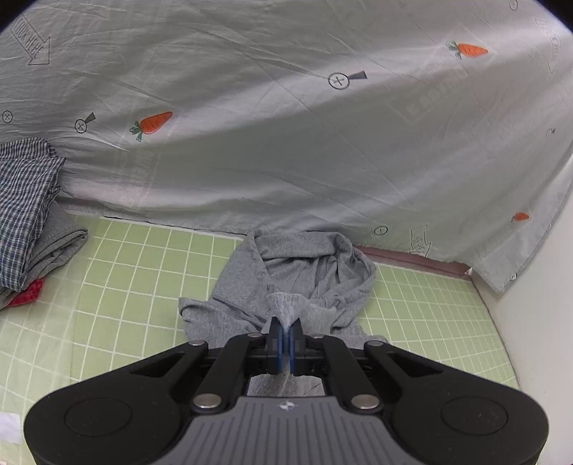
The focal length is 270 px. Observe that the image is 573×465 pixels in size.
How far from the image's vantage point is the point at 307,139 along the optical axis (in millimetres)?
371

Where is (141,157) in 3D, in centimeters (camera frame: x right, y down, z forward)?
(-23.1, -16.5, 35.9)

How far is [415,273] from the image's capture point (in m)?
0.60

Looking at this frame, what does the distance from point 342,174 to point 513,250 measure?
548 mm

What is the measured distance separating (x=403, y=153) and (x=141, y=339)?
0.48m

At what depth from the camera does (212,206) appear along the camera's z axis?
442mm

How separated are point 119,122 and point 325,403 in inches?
17.54

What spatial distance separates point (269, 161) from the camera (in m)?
0.40

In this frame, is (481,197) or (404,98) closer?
(404,98)

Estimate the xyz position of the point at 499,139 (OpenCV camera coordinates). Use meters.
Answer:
(0.401, -0.229, 0.342)

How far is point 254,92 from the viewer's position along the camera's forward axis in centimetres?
31.2

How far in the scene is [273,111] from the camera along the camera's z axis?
0.33 m

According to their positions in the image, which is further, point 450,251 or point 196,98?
point 450,251

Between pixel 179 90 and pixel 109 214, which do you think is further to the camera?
pixel 109 214

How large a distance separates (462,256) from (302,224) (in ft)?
1.48

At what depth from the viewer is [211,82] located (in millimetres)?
294

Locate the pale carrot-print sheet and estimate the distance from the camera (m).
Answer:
(287, 125), 0.347 m

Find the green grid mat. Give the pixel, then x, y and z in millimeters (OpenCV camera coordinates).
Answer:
[125, 272], at (-238, 17, 346)

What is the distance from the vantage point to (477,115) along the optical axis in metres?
0.32
